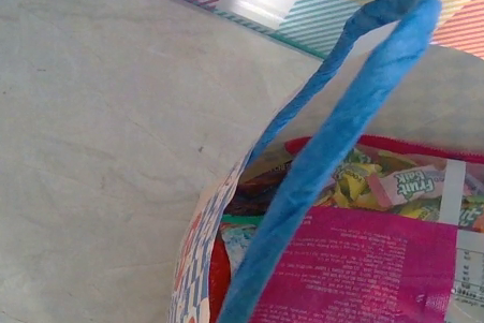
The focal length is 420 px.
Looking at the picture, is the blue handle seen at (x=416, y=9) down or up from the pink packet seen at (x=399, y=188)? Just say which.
up
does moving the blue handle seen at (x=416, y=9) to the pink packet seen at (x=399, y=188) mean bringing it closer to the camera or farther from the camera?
farther
